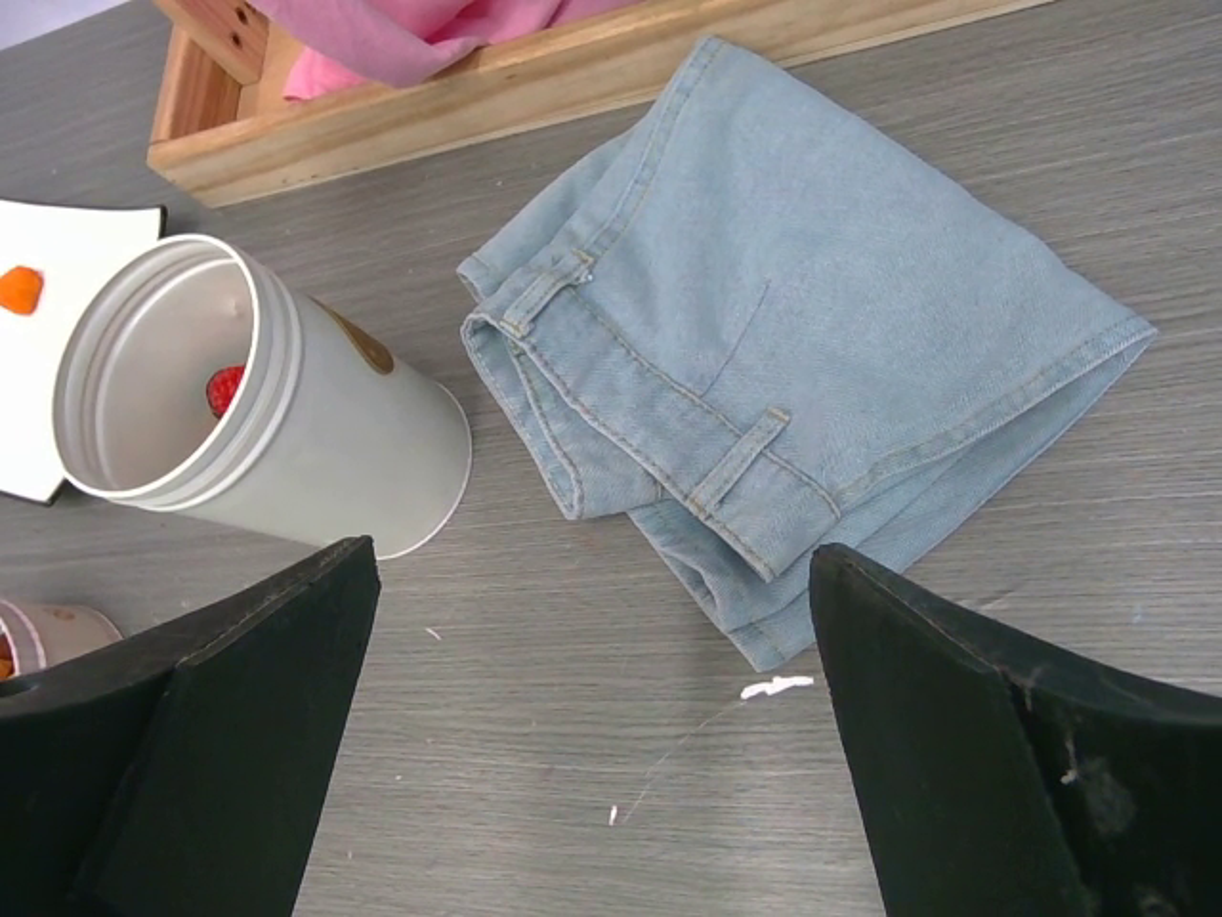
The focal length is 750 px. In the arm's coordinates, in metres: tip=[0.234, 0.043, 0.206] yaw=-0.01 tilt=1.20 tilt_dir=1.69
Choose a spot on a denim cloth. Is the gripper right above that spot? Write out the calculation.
Denim cloth: at (757, 339)
Going straight down, the gripper lands at: (731, 629)
Error right in the picture: about 0.017 m
Error up in the picture: about 0.131 m
Picture right, in the arm's axes = (cos(yaw), sin(yaw)) = (cos(-0.01), sin(-0.01)) = (1.000, -0.010)
Picture up, in the arm's axes = (-sin(yaw), cos(yaw)) = (0.010, 1.000)
Move = error right * picture right + error up * picture up = 0.017 * (1.000, -0.010) + 0.131 * (0.010, 1.000) = (0.018, 0.131) m
Goal = tip + move = (0.234, 0.043) + (0.018, 0.131) = (0.252, 0.174) m
Length of the move = sqrt(0.018^2 + 0.131^2) = 0.132 m
Lined up (within 0.02 m)? 0.132 >= 0.02, so no
